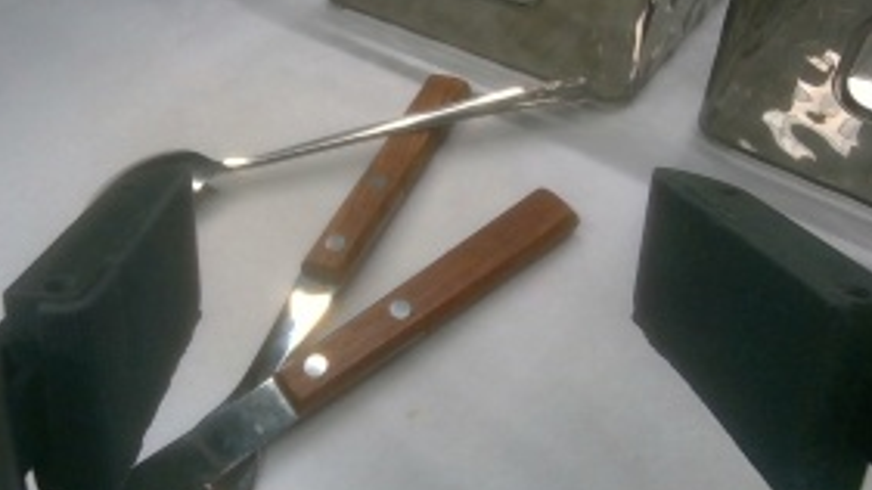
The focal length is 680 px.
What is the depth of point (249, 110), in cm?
27.1
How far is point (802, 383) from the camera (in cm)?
7.1
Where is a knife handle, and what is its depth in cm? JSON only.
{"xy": [327, 367], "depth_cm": 17.1}
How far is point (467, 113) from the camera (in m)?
0.236
